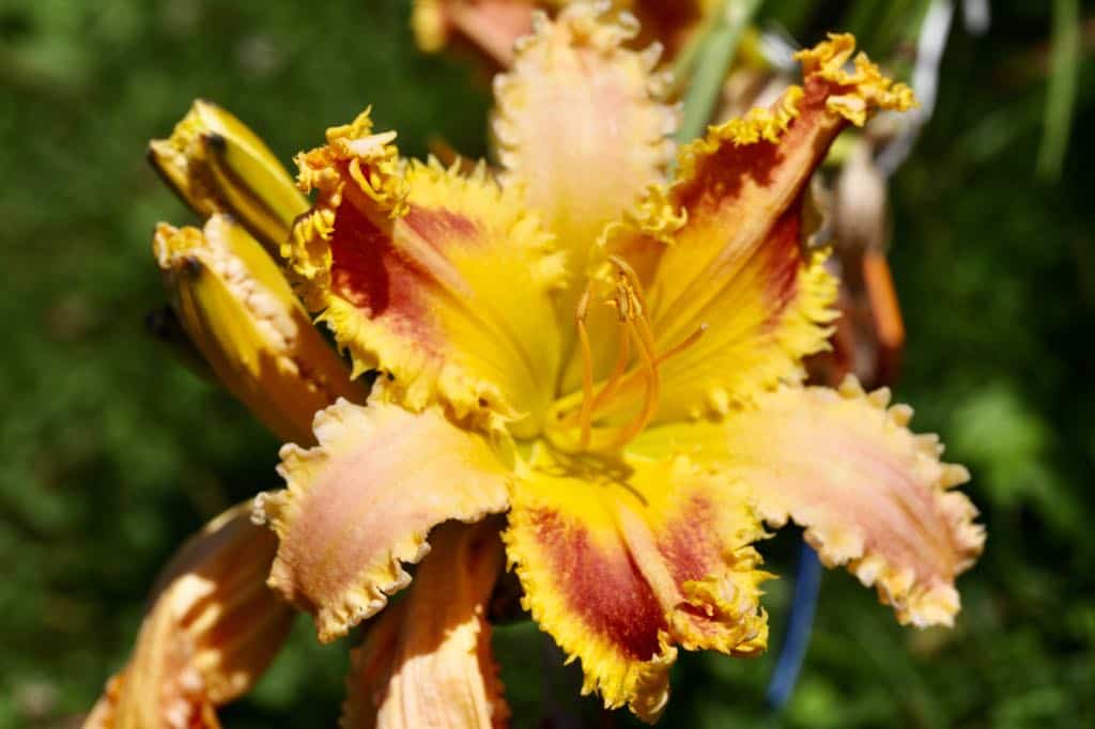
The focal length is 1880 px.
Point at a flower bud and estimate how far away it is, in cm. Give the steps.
Position in the image: (251, 325)
Opposite edges: (166, 225), (312, 441)
Span in the image = sqrt((312 - 166)^2 + (441 - 225)^2) = 261 px
Real span: about 5.2 cm
Depth = focal length * real span / span in the image = 1880 * 5.2 / 261 = 37.5 cm
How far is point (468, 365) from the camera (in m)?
0.377
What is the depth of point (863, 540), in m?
0.370
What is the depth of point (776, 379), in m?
0.388
